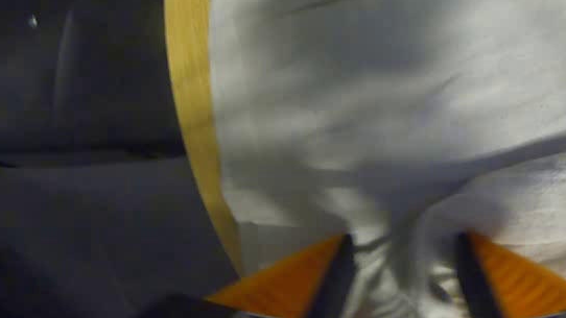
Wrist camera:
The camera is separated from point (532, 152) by 0.103 metres.
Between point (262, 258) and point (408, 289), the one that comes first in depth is point (408, 289).
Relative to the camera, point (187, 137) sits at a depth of 0.177 metres.
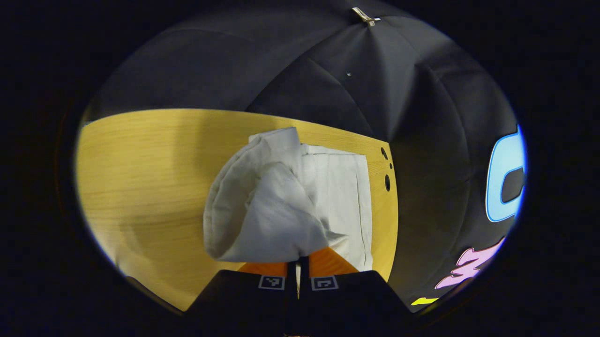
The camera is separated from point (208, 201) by 0.105 metres.
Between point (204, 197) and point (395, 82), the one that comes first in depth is point (204, 197).
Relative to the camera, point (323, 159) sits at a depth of 0.191 metres.
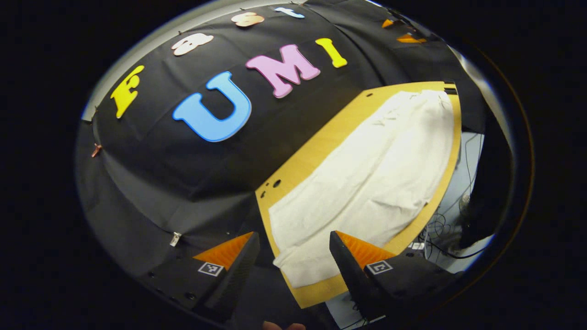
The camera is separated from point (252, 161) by 0.698 metres.
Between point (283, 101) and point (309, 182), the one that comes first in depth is point (309, 182).
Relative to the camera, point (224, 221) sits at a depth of 0.657 metres.
